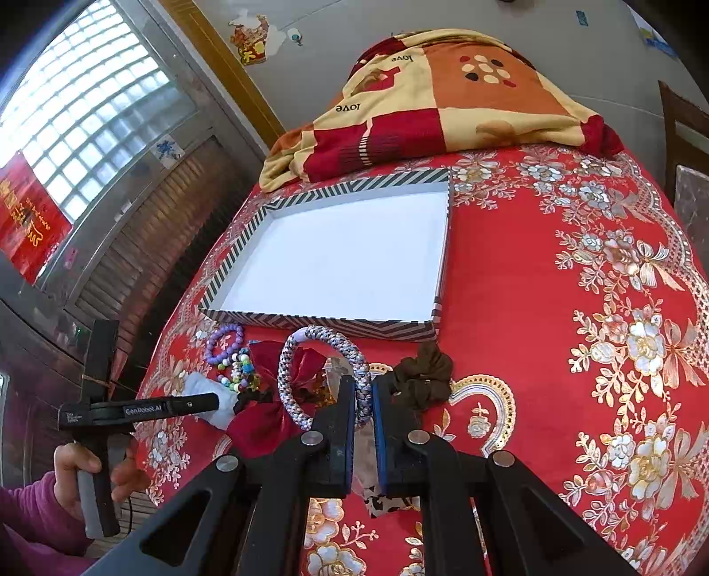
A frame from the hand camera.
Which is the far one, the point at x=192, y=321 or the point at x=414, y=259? point at x=192, y=321
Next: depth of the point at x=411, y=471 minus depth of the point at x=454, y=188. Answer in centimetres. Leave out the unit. -25.5
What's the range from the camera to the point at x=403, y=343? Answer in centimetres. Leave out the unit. 23.5
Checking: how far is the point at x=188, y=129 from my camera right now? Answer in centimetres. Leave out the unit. 51.0
